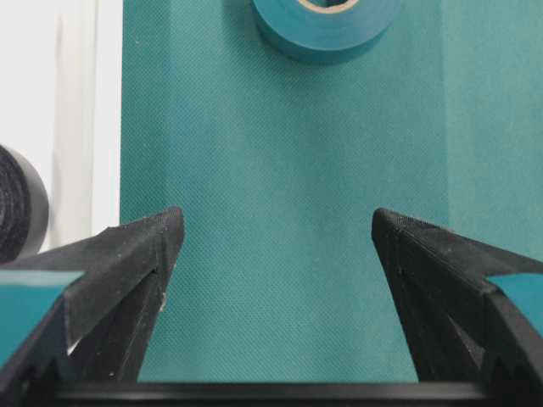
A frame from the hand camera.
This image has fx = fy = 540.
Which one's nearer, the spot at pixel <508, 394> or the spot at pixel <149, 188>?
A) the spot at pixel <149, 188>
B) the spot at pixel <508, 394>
B) the spot at pixel <508, 394>
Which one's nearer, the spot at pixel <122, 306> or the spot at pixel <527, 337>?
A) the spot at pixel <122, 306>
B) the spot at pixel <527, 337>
B) the spot at pixel <527, 337>
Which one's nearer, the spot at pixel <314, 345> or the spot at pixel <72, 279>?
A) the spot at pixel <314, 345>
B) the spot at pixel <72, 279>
B) the spot at pixel <72, 279>
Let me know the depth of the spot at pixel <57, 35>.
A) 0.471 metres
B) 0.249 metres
B) 0.249 metres
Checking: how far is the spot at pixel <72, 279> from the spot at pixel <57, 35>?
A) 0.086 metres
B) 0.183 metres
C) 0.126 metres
B) 0.183 metres
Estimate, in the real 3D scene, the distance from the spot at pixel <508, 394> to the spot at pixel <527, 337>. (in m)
0.010 metres
